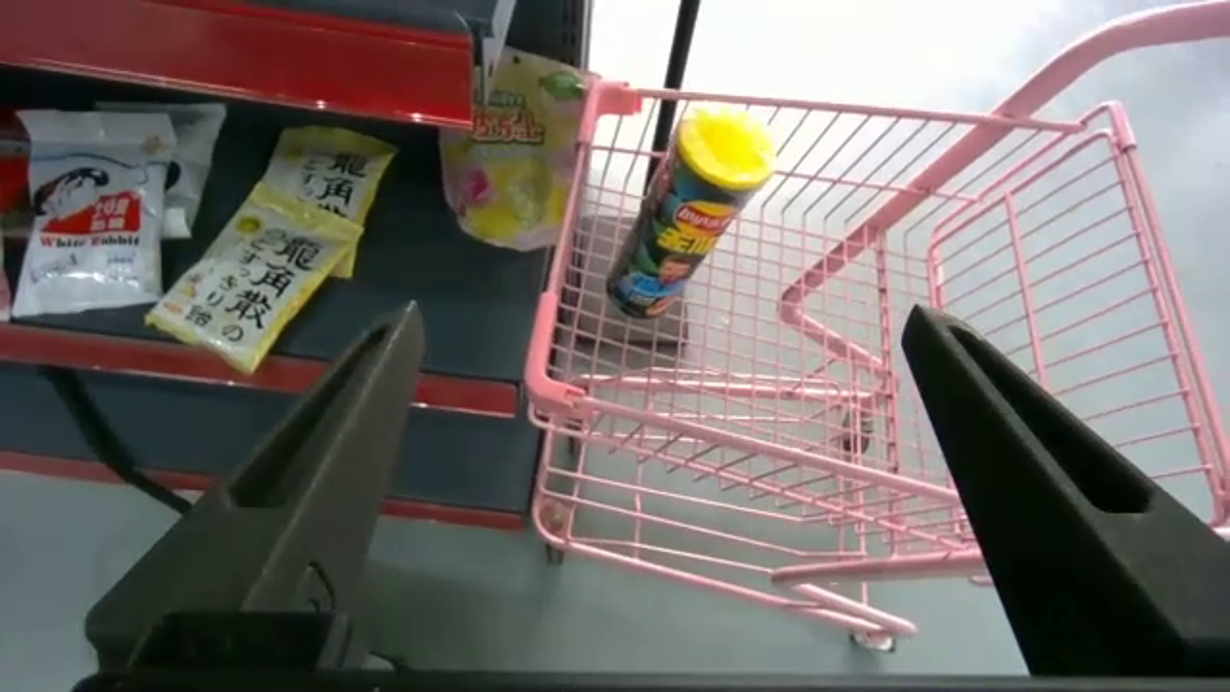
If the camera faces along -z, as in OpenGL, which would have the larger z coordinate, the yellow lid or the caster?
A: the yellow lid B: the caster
A: the yellow lid
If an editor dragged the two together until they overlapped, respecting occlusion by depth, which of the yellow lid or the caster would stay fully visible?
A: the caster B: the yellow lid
B: the yellow lid
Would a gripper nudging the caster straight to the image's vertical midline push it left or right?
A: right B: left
B: left
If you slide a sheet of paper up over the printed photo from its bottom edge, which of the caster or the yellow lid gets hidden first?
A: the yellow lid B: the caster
B: the caster
